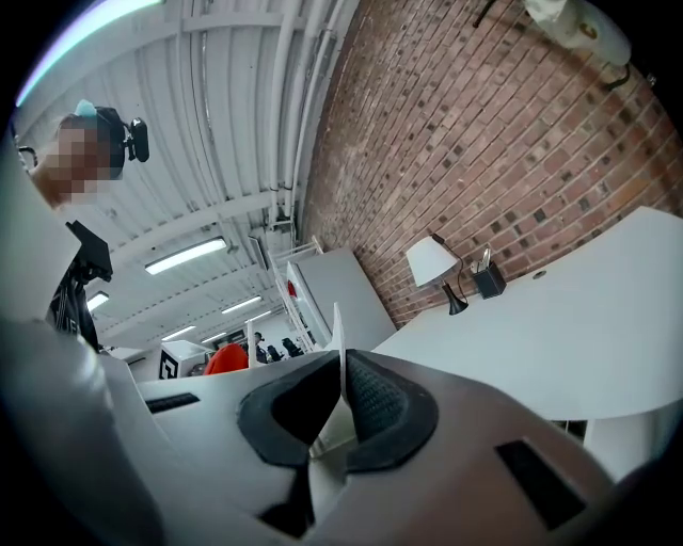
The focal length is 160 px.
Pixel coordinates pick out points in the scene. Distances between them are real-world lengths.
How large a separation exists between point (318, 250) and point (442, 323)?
63.08 inches

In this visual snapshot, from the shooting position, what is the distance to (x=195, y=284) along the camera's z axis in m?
2.81

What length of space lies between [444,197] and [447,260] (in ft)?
1.04

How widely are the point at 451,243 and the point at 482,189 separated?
11.66 inches

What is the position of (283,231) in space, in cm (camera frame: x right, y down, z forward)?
(-95.8, -65.1, 246.2)

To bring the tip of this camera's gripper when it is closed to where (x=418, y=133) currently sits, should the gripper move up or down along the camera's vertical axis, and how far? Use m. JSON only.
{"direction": "up", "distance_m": 0.739}

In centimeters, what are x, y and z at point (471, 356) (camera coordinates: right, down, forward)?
(33.1, 21.8, 32.2)

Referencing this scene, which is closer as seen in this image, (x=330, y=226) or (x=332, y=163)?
(x=332, y=163)

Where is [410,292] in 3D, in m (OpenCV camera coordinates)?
(0.474, 0.144, 1.077)

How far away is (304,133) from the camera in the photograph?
3.820ft

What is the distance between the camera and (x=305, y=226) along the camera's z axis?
2375 millimetres

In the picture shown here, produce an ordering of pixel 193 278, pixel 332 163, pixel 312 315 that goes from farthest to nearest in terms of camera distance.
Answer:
pixel 193 278
pixel 332 163
pixel 312 315

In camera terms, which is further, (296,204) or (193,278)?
(193,278)

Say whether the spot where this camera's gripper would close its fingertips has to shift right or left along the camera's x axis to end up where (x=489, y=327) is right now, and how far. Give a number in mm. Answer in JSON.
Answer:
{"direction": "right", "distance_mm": 447}

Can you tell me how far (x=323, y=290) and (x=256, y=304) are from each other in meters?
4.22

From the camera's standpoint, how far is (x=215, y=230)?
6.578 ft

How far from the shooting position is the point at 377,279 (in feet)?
4.46

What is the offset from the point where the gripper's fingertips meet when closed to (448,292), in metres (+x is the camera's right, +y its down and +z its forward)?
(0.494, 0.041, 0.555)

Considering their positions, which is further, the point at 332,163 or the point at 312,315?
the point at 332,163

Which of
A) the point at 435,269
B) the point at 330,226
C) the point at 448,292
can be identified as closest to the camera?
the point at 435,269

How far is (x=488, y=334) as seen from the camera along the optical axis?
349 millimetres

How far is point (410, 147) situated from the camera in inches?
26.74

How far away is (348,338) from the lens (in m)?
1.09

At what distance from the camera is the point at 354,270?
4.386 ft

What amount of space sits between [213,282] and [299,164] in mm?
3249

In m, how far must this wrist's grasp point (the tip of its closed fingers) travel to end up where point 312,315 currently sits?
1.09

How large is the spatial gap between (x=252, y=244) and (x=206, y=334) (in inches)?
177.60
